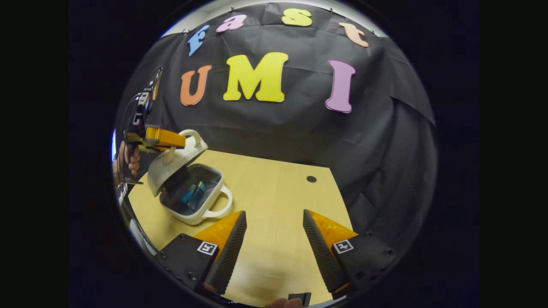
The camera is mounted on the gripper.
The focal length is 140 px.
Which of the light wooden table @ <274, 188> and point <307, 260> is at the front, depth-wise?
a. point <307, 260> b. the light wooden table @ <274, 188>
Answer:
a
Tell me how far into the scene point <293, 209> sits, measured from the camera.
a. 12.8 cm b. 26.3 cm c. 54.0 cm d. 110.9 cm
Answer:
c
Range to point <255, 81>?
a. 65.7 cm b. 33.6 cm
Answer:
a
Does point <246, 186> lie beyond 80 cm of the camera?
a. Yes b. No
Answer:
b
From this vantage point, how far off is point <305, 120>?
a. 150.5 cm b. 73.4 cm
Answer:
b
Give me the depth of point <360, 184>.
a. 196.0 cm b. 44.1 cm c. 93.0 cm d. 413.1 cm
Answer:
c
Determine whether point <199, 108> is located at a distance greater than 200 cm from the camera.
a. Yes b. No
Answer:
b
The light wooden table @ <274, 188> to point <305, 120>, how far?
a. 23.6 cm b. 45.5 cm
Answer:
b
